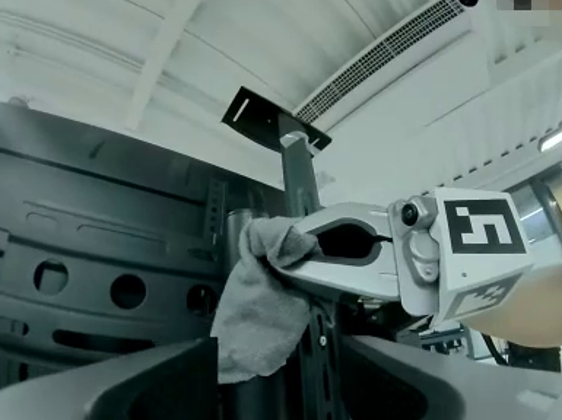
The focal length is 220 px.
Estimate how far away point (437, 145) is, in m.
1.97
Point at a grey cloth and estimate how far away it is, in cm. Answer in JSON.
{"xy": [262, 317], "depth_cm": 16.4}
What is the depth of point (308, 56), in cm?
118.8
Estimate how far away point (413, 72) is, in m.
1.01
